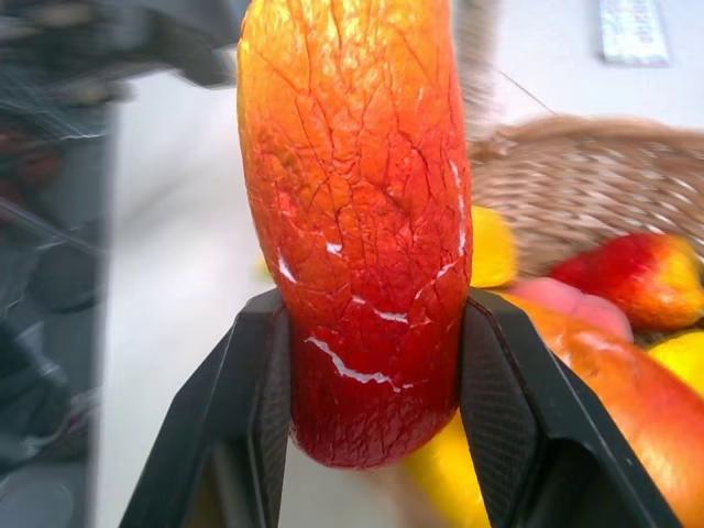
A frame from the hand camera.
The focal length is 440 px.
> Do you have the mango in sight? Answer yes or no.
Yes.
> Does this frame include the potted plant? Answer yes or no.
No.
